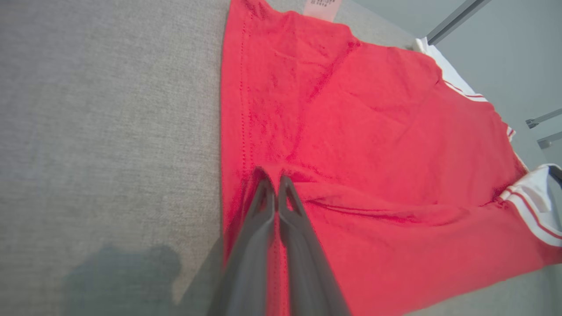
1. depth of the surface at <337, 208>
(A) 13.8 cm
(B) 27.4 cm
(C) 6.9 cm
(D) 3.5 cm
A
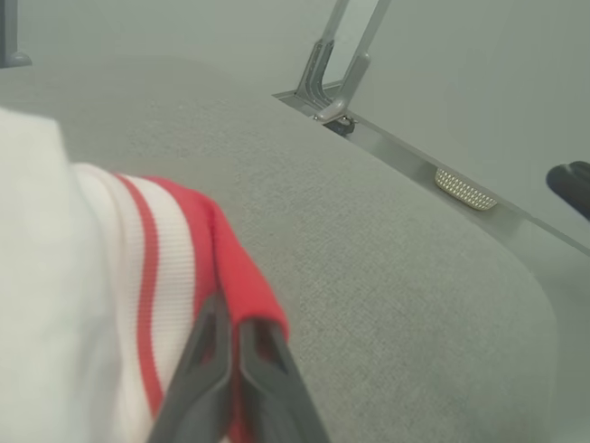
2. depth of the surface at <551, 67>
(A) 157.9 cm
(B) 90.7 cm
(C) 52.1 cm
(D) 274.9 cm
B
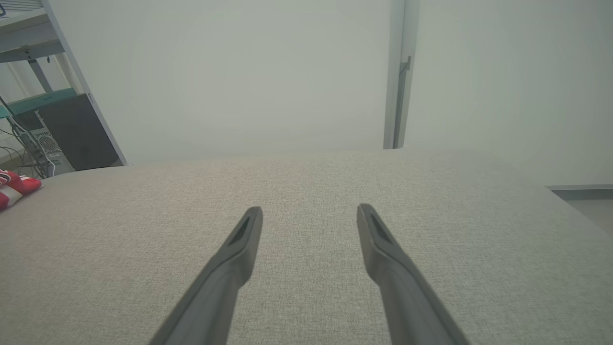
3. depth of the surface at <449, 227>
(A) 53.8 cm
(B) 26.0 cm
B
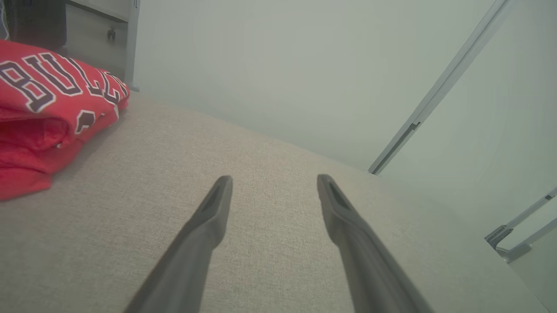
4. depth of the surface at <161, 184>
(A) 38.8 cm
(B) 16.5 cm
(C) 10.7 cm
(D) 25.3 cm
D
